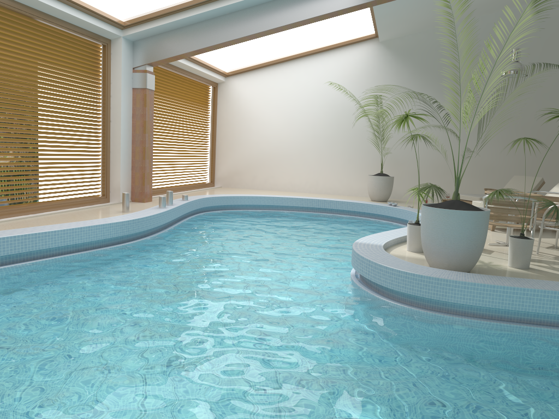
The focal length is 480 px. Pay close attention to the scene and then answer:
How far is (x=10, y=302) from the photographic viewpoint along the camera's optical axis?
4079mm

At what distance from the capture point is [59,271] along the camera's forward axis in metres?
5.13

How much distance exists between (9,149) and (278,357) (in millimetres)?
5822

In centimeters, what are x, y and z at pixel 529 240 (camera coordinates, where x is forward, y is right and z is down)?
(510, 264, 33)

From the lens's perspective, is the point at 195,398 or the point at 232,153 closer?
the point at 195,398

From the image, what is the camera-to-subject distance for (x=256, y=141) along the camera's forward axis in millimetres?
13924

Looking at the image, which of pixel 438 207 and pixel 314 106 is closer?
pixel 438 207

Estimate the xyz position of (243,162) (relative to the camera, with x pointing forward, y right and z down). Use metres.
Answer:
(14.08, -1.04, -1.37)

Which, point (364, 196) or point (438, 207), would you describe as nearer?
point (438, 207)

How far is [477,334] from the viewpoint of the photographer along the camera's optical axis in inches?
153

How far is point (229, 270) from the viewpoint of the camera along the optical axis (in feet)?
18.1

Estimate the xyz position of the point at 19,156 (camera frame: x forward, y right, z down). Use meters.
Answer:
(18.35, -9.86, -2.00)

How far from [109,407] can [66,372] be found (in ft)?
1.76

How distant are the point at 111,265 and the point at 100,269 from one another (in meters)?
0.22

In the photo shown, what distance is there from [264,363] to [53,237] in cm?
363

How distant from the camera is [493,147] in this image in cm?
1241

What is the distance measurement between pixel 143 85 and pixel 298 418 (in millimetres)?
7998

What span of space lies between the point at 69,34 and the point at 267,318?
6.63m

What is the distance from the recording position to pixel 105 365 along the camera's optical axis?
3002 millimetres

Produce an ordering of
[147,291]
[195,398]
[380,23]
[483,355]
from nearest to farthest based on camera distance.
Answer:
[195,398]
[483,355]
[147,291]
[380,23]

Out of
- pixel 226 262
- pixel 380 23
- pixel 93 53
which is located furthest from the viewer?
pixel 380 23

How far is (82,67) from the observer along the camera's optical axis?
8554 mm

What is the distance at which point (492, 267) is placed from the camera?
5162mm
